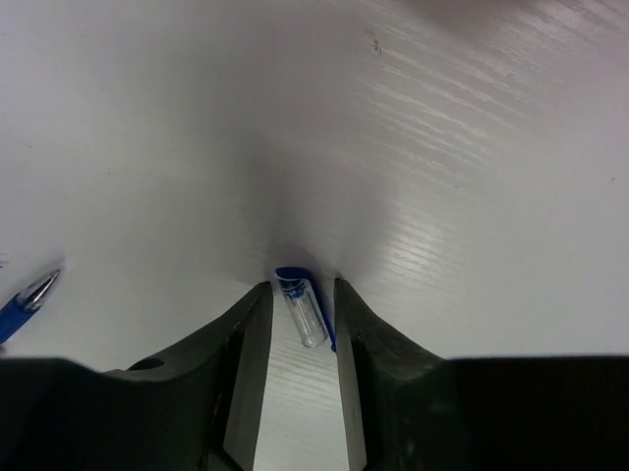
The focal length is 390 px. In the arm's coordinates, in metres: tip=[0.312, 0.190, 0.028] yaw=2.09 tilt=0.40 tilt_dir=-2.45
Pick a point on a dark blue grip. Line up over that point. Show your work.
Dark blue grip: at (14, 318)
Spot straight below the gripper: (303, 285)
Gap right in the picture ≈ -0.122 m
Gap up in the picture ≈ -0.016 m
Picture right, in the arm's axes = (cos(yaw), sin(yaw)) = (cos(2.09), sin(2.09)) = (-0.496, 0.868)
Picture up, in the arm's axes = (-sin(yaw), cos(yaw)) = (-0.868, -0.496)
Move = gap right × picture right + gap up × picture up = -0.122 × (-0.496, 0.868) + (-0.016) × (-0.868, -0.496) = (0.074, -0.098) m
New position = tip + move = (0.312, 0.190) + (0.074, -0.098) = (0.386, 0.092) m
Length of the move = √(0.074² + (-0.098)²) = 0.123 m
Lined up already (within 0.02 m)? 0.123 ≥ 0.02, so no
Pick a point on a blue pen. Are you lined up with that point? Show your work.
Blue pen: at (31, 298)
Spot straight below the gripper: (303, 285)
Gap right in the picture ≈ -0.115 m
Gap up in the picture ≈ -0.009 m
Picture right, in the arm's axes = (cos(yaw), sin(yaw)) = (cos(2.09), sin(2.09)) = (-0.496, 0.868)
Picture up, in the arm's axes = (-sin(yaw), cos(yaw)) = (-0.868, -0.496)
Move = gap right × picture right + gap up × picture up = -0.115 × (-0.496, 0.868) + (-0.009) × (-0.868, -0.496) = (0.065, -0.095) m
New position = tip + move = (0.312, 0.190) + (0.065, -0.095) = (0.377, 0.095) m
Length of the move = √(0.065² + (-0.095)²) = 0.115 m
Lined up (within 0.02 m)? 0.115 ≥ 0.02, so no
